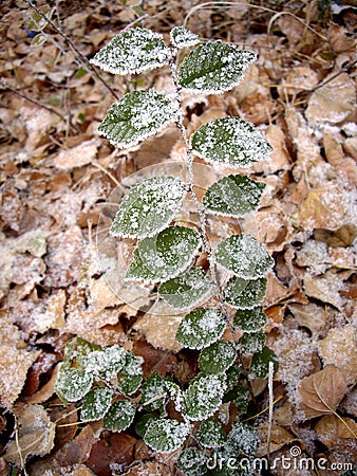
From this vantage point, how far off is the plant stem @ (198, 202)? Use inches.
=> 11 inches
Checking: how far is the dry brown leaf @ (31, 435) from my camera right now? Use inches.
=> 14 inches
